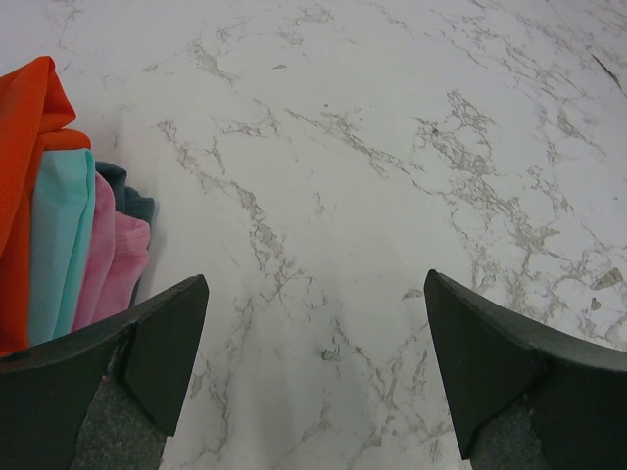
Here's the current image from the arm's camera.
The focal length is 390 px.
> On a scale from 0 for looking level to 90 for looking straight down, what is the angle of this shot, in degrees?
About 60 degrees.
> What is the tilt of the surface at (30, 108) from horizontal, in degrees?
About 22 degrees.
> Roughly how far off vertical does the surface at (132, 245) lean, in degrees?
About 36 degrees.
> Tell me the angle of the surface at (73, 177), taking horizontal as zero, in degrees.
About 34 degrees.
